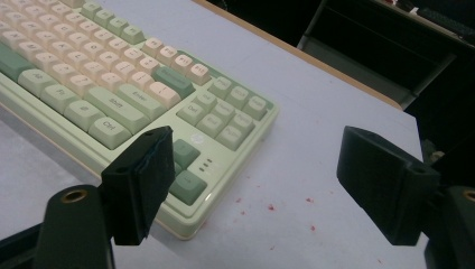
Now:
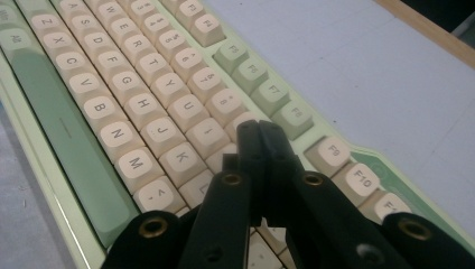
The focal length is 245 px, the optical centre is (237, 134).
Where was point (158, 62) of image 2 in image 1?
[53, 19]
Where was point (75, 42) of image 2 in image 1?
out of view
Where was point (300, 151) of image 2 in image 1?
[152, 57]
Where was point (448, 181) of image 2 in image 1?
[252, 84]
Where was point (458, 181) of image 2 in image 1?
[258, 84]
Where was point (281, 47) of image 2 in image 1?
[146, 30]
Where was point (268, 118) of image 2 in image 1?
[131, 45]
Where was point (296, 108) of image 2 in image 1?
[146, 36]
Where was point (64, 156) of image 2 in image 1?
out of view
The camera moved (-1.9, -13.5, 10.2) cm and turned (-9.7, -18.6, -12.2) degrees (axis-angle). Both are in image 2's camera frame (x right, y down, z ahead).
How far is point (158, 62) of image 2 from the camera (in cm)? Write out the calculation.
Match in image 1: (53, 19)
Lens distortion: small
With the camera's turn undone = (53, 19) rotated by (9.7, 18.6, 12.2) degrees = (173, -41)
Disparity in y = -41 - 62 = -103 px
Pixels from centre = -41 - 134 = -175 px
Depth = (focal length * move down - pixels from centre * move ahead) / disparity = (245 * (-13.5) - (-175) * 10.2) / (-103) = (-3307.5 - (-1785)) / (-103) = -1522.5 / (-103) = 14.8 cm
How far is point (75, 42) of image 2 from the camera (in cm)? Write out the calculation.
Match in image 1: out of view, so can't triangulate
Depth by eye ~ 14.9 cm
